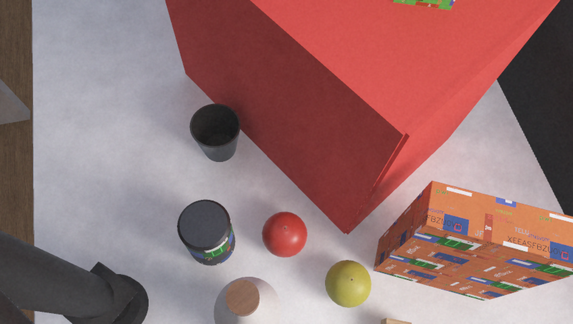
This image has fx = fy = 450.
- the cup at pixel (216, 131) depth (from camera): 792 millimeters
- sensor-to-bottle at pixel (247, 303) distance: 398 millimeters
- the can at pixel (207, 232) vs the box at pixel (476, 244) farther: The can
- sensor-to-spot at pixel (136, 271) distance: 699 millimeters
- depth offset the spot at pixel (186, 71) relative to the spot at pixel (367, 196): 260 millimeters
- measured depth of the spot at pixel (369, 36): 464 millimeters
